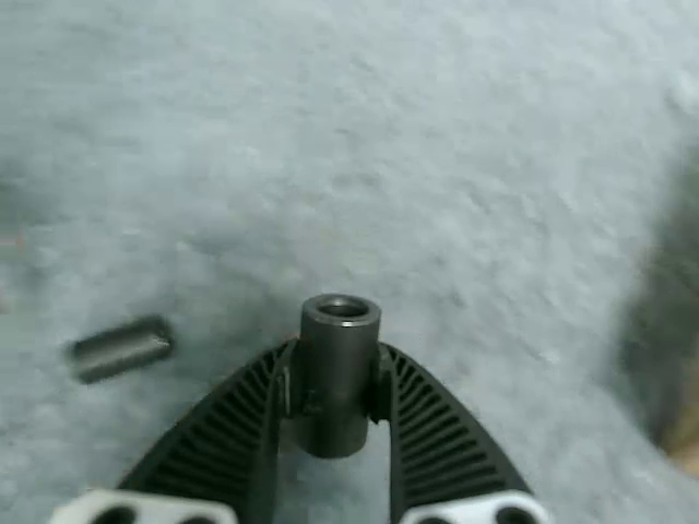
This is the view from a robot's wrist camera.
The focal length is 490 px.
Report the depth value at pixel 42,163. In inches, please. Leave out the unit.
9.6

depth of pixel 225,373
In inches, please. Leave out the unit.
7.2

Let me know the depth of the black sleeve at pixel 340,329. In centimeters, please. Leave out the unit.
11.6

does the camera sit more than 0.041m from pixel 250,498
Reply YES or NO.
YES

